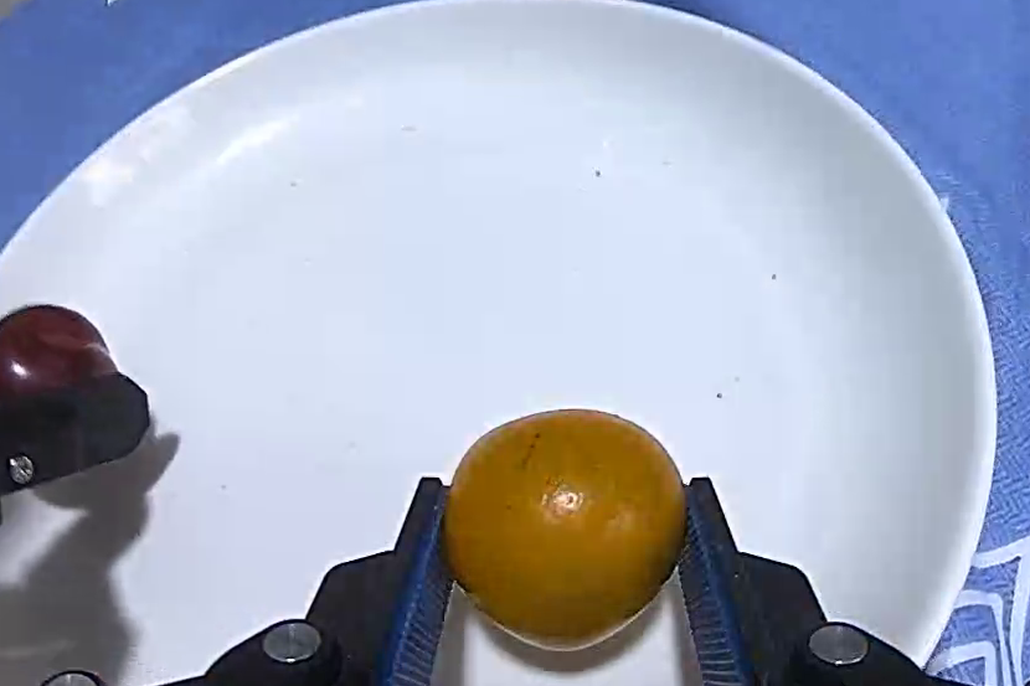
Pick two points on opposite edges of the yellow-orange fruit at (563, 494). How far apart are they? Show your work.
Physical span: about 3.6 cm
Edges: (563, 409), (563, 645)
Span in pixels = 645 - 409 = 236 px
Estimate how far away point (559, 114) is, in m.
0.224
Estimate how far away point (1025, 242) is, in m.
0.186
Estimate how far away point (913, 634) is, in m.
0.099
